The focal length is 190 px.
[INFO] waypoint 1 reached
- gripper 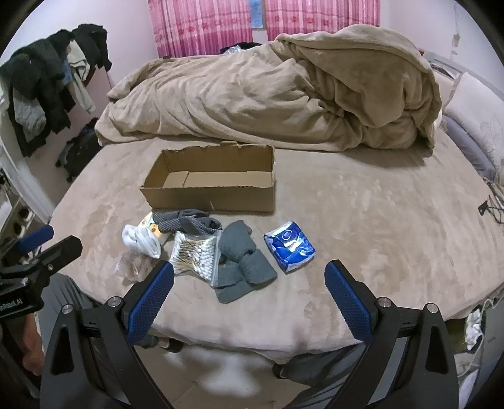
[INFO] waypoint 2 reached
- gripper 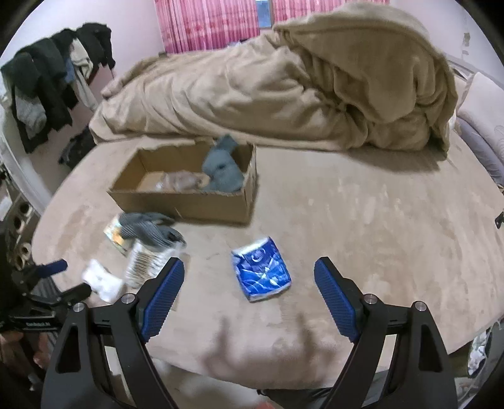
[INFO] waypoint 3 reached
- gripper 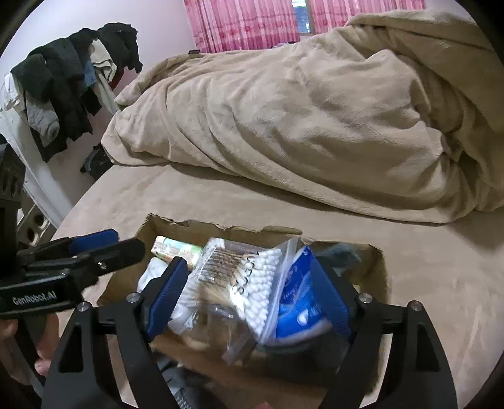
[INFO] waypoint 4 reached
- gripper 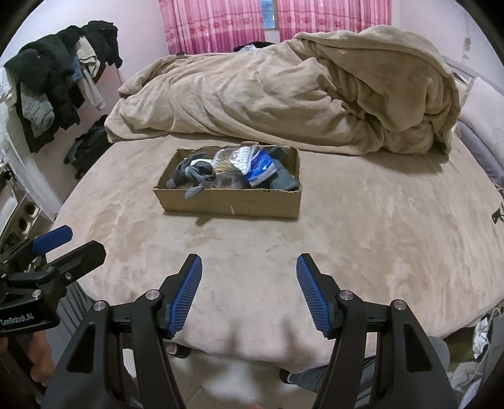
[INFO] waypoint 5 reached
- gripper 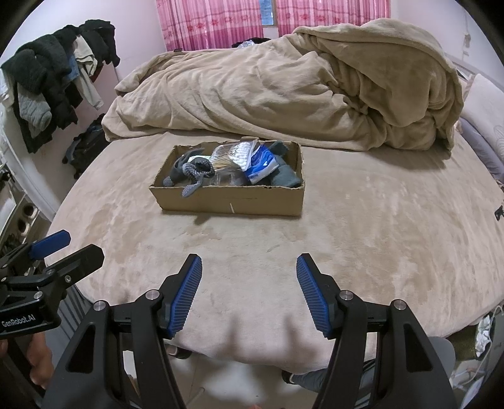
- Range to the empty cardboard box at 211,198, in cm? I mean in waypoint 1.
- roughly 33.0 cm
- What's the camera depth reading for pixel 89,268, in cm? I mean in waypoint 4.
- roughly 9.5 cm
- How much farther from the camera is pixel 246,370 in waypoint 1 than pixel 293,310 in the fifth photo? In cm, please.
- 29.8 cm
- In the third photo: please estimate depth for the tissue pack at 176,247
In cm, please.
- roughly 19.2 cm
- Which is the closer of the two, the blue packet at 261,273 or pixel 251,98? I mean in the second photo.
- the blue packet at 261,273
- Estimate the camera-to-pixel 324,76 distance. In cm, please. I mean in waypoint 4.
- roughly 35.7 cm
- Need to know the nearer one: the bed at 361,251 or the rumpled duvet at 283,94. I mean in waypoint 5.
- the bed
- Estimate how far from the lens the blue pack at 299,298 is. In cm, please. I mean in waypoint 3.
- roughly 12.1 cm
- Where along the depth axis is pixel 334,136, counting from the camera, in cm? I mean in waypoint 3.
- roughly 20.0 cm
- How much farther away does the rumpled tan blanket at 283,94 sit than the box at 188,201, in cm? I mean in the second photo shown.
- roughly 8.1 cm
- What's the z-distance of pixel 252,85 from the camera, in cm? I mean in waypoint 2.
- roughly 34.8 cm
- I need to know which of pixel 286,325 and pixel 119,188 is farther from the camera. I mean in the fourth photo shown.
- pixel 119,188
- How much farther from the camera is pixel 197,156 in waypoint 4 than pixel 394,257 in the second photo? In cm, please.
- 10.3 cm
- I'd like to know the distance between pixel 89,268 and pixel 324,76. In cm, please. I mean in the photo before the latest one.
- roughly 52.2 cm
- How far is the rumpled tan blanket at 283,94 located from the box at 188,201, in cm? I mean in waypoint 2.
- roughly 28.4 cm
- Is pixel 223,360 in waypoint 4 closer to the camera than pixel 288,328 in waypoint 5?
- nope
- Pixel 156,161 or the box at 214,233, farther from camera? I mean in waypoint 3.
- pixel 156,161
